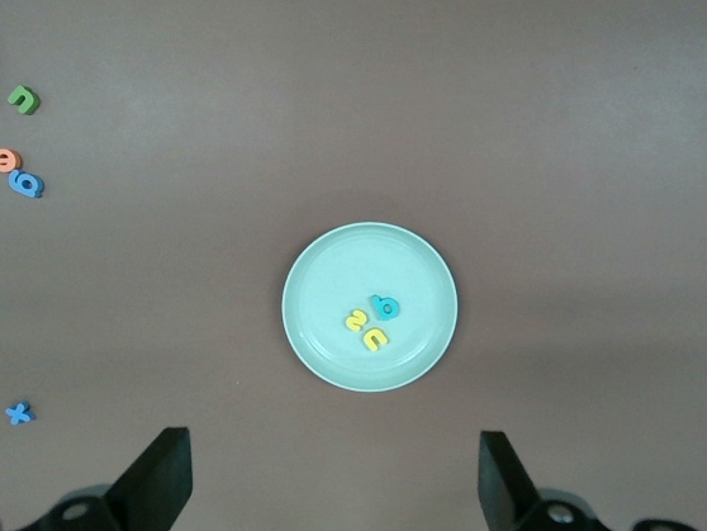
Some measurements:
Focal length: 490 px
which is nearer, the point at column 260, row 15 or the point at column 24, row 505
the point at column 260, row 15
Is the point at column 414, row 335 more than 40 in from where the picture was taken? Yes or no?
no
what's the real distance the point at column 260, row 15 to the point at column 356, row 75
4.8 in
Need depth of the point at column 579, row 218 from the camera.
21.8 in
the camera and the point at column 356, row 75 less than 10 in apart? Yes or no?
no
